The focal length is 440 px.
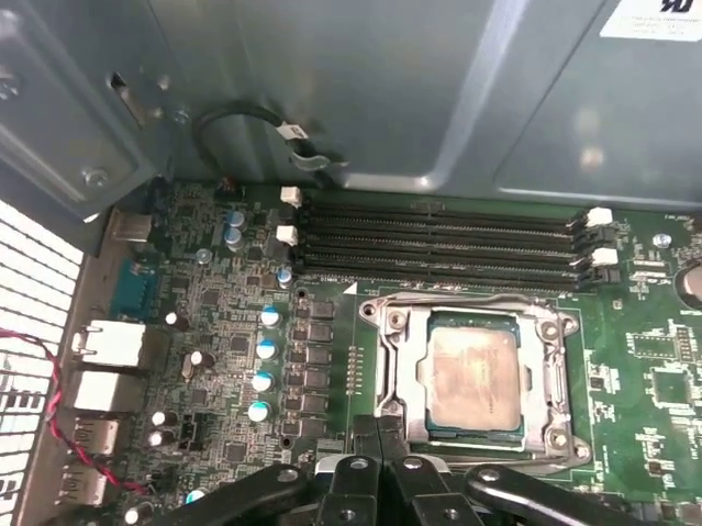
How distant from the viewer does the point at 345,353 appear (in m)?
0.20

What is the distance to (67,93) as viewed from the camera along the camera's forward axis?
0.408 ft

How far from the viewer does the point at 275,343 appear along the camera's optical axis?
19.9 cm

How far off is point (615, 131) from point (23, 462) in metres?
0.25

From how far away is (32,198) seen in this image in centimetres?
14.2

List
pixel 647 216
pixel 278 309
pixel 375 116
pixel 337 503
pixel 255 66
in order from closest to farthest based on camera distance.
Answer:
pixel 337 503, pixel 255 66, pixel 375 116, pixel 278 309, pixel 647 216

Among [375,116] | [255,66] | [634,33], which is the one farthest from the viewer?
[375,116]

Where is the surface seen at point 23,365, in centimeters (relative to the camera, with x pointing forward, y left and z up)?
(14.4, 11.0, -3.4)

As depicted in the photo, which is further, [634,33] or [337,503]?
[634,33]

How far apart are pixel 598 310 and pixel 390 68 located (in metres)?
0.15

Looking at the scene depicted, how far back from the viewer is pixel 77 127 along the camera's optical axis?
0.439 feet

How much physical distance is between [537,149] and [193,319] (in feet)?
0.56

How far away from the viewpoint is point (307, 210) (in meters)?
0.21

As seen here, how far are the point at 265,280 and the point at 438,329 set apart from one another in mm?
84

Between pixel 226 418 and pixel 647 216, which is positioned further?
pixel 647 216

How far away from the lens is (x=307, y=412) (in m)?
0.18

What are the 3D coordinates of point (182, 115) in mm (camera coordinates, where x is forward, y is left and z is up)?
(175, 68, 59)

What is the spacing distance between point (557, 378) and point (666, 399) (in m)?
0.05

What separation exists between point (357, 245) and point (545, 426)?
0.380 feet

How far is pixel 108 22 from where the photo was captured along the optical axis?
127 mm

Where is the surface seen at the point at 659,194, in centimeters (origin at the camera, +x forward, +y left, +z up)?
(21.5, -15.3, 3.4)

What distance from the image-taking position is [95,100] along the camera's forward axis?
0.438ft

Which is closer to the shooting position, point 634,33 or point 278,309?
point 634,33
